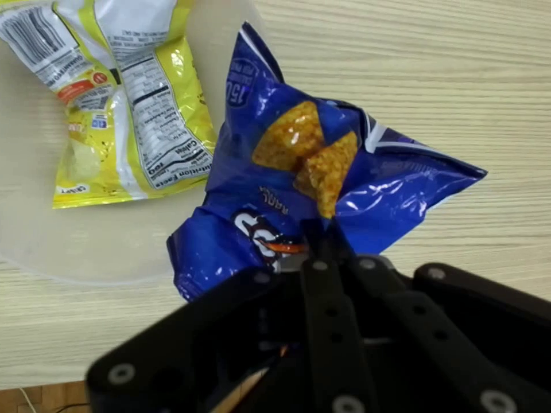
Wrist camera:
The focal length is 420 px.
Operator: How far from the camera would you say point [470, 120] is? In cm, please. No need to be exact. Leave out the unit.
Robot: 41
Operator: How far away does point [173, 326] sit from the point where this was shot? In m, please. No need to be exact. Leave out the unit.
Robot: 0.10
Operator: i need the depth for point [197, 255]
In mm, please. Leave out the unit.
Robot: 158
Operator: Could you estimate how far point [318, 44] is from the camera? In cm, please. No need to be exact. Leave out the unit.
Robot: 34
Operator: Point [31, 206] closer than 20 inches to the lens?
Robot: Yes
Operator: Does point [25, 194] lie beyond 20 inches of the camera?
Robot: No
